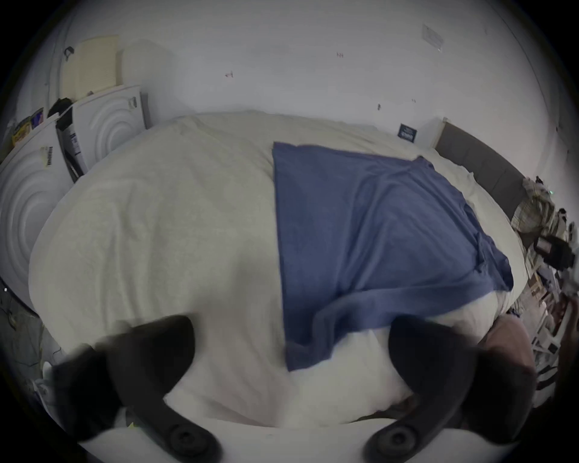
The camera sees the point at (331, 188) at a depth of 299 mm.
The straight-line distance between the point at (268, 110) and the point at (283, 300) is 1098 mm.
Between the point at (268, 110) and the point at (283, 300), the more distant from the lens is the point at (268, 110).
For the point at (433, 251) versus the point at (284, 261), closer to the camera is the point at (284, 261).
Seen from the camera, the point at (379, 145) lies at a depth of 585 mm.
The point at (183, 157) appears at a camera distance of 339 mm.
